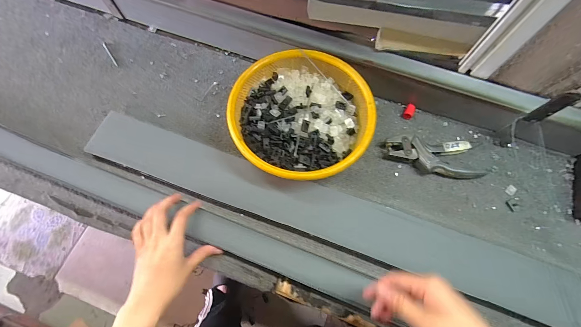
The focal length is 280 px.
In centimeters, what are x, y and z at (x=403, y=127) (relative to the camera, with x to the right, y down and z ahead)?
(21.5, -6.8, 52.7)

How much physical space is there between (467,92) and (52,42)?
84.9 cm

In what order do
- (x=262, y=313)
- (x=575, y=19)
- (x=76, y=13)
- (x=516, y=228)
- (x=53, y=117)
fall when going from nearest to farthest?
1. (x=575, y=19)
2. (x=516, y=228)
3. (x=53, y=117)
4. (x=76, y=13)
5. (x=262, y=313)

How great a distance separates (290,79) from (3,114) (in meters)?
0.55

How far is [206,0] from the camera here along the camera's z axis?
0.55 meters

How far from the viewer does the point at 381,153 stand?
0.51m

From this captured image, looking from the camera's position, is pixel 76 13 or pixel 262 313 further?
pixel 262 313

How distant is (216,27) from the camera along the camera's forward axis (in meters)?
0.57

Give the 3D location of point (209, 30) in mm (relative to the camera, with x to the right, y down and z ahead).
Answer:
(-168, -278, 579)

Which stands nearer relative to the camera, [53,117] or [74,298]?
[53,117]

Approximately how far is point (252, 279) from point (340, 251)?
144 mm

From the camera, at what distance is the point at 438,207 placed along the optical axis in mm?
481

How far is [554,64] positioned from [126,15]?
0.81 meters

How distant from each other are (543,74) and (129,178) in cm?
70.0

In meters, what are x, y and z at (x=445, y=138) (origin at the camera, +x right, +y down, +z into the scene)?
(0.296, -0.049, 0.530)

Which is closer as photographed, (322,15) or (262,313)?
(322,15)

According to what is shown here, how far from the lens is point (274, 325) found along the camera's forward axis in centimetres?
129.6

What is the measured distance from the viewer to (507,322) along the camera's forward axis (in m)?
0.41

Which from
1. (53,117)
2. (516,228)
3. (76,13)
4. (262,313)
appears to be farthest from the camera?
(262,313)

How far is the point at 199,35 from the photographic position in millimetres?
591

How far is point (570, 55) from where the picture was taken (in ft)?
1.30

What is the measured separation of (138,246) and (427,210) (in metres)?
0.46

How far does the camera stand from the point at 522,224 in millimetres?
474
